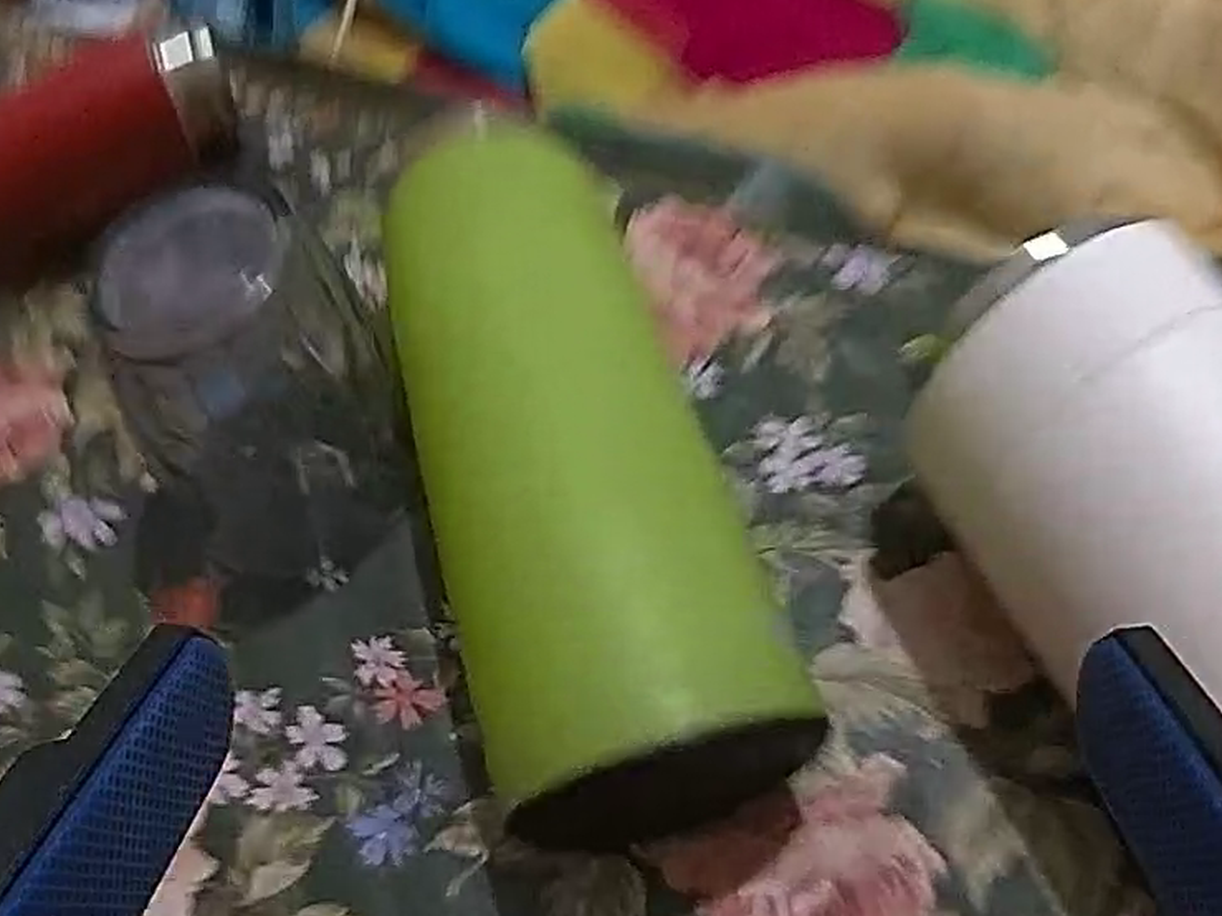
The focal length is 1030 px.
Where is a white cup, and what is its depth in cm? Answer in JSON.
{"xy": [1211, 521], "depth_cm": 16.1}
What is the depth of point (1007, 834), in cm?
20.0
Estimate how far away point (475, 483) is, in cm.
20.7
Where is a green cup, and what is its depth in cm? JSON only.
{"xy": [582, 472], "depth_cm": 19.6}
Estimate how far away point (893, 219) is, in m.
0.455
